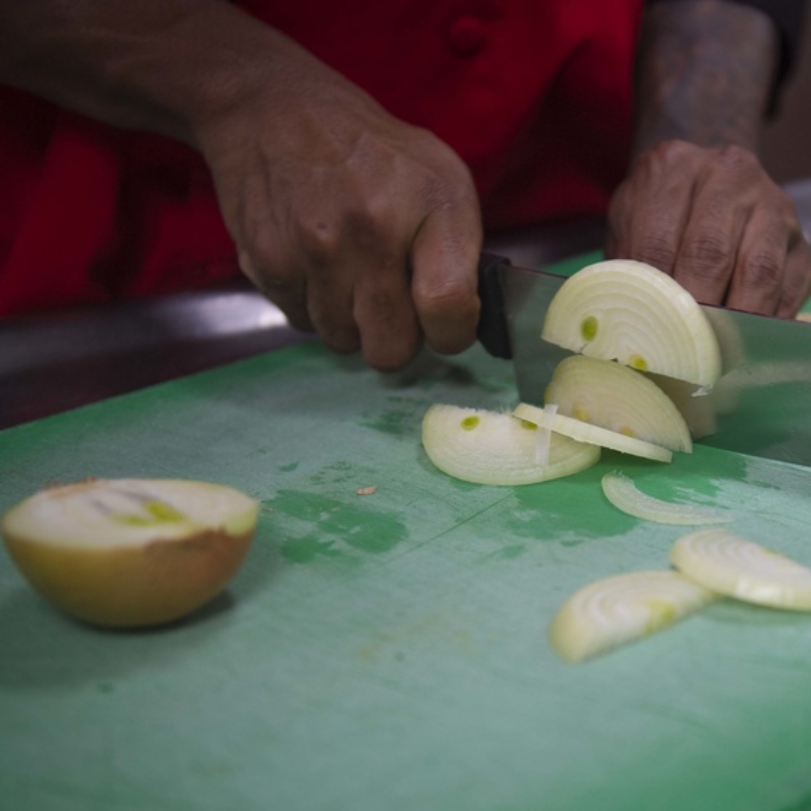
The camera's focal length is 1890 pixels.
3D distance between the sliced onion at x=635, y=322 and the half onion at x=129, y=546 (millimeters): 177
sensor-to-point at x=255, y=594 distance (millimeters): 536
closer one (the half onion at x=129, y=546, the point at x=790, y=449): half onion at x=129, y=546
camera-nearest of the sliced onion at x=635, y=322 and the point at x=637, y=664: point at x=637, y=664
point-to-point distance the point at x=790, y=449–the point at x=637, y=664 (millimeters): 125
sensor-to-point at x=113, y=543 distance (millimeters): 498
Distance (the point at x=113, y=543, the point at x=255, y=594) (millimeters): 51
